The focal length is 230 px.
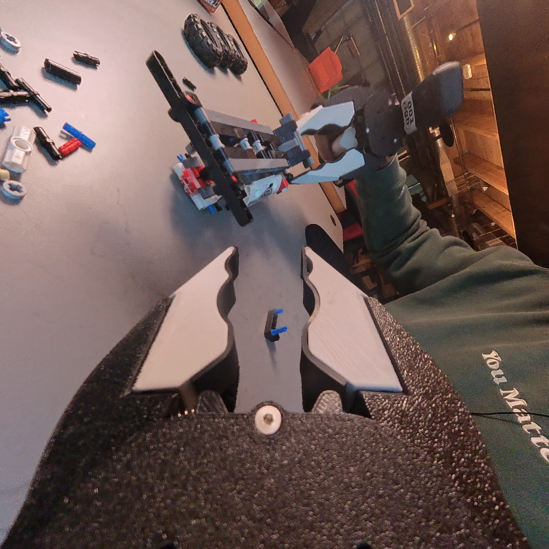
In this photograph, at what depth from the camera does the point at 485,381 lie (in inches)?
10.37

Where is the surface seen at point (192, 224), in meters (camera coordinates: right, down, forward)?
(-0.070, -0.043, 0.197)

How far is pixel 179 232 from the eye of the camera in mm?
182

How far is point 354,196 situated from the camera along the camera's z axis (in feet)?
3.28

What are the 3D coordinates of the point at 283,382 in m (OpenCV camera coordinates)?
(0.009, 0.104, 0.221)

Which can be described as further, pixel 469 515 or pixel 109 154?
pixel 109 154

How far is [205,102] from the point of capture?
0.29 metres

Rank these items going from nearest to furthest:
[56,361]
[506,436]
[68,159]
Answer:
[56,361]
[68,159]
[506,436]

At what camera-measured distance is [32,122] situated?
0.12 meters

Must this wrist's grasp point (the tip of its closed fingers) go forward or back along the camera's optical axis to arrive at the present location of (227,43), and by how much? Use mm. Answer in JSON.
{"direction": "forward", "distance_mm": 218}

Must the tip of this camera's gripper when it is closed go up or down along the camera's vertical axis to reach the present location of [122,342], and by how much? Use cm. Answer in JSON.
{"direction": "down", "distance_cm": 3.6}

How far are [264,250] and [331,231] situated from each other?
0.37 m

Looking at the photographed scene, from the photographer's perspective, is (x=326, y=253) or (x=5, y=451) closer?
(x=5, y=451)

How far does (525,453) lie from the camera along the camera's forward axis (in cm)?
21.6

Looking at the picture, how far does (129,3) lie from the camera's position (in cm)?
23.2

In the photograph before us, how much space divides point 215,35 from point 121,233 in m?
0.38

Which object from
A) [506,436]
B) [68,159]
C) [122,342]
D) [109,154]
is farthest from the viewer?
[506,436]

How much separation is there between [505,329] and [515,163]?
4784 mm

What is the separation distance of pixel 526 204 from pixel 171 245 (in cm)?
534.5

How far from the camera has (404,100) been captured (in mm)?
275

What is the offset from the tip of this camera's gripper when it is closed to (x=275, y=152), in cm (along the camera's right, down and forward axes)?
(0.1, -10.3, 7.0)

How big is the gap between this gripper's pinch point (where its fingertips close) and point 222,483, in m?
0.12

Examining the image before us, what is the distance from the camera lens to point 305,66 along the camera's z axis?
2.42 m

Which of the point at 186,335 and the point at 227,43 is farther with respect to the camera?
the point at 227,43

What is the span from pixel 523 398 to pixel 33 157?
0.44 m

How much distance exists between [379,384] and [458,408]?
0.74 inches

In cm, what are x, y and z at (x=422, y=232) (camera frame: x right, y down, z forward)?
(28.7, -8.1, 44.7)
